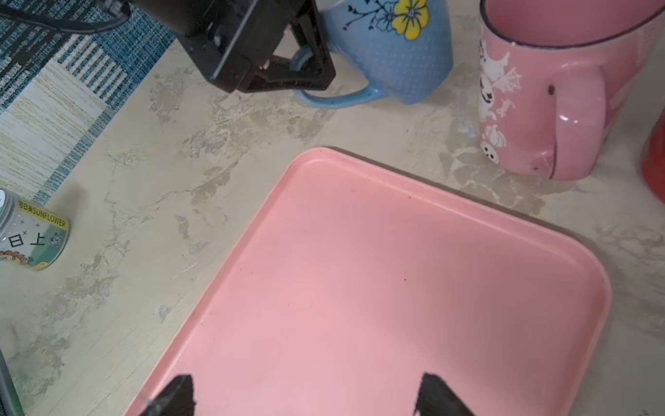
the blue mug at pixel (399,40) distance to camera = 21 cm
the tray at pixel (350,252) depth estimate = 29 cm
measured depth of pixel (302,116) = 39 cm
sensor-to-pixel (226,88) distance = 16 cm
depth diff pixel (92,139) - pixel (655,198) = 37 cm
